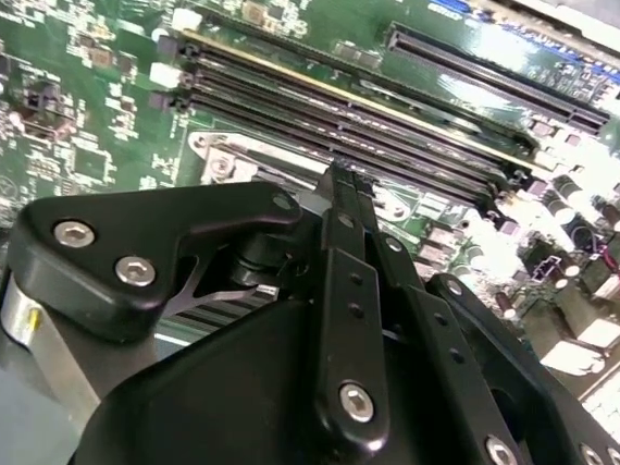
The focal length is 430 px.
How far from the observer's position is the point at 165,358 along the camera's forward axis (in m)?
0.07

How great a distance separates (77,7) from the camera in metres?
0.16

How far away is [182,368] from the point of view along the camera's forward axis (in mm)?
64

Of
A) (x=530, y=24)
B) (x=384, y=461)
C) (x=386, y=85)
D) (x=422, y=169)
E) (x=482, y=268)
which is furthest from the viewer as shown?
(x=482, y=268)

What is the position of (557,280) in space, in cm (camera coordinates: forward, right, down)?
(20.2, 11.6, 2.2)

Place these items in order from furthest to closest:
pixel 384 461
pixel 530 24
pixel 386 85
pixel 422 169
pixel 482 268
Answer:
1. pixel 482 268
2. pixel 422 169
3. pixel 386 85
4. pixel 530 24
5. pixel 384 461

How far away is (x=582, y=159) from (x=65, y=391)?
0.649ft

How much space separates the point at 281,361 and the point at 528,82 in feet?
0.47

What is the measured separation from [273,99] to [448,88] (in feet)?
0.23

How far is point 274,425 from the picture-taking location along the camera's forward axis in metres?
0.06

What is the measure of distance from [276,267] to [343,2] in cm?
10.2

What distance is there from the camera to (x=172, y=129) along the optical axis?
0.598 feet

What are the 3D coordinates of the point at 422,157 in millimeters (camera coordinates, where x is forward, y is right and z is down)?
(180, 47, -31)

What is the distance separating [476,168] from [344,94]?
0.08 metres

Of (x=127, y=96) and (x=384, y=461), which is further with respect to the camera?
(x=127, y=96)

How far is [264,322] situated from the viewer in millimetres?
79

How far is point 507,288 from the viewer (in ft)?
0.72

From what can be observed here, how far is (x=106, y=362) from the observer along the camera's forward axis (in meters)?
0.07

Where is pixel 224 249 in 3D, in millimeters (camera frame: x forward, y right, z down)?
(107, -21, 4)

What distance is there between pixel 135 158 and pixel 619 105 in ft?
0.66

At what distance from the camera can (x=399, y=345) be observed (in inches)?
3.55

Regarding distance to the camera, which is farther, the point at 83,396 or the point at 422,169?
the point at 422,169

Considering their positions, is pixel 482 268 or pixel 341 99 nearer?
pixel 341 99
